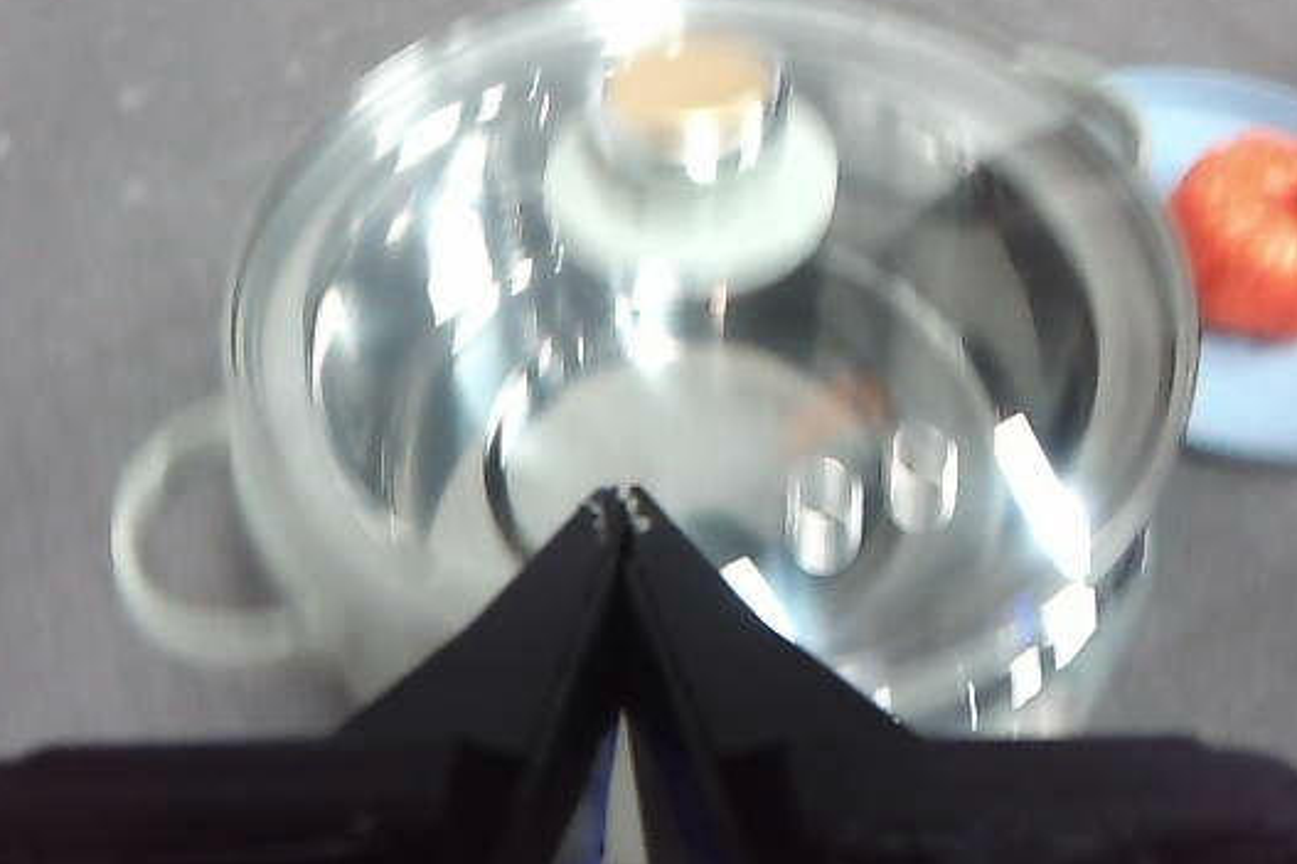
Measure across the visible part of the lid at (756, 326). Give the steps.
True size ≈ 24.0 cm
Edges: (265, 204), (1180, 432)
Size in the image = √((1180 - 265)² + (432 - 204)²) = 943 px
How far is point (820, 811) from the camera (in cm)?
5.3
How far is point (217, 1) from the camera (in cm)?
62.5
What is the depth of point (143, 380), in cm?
45.2
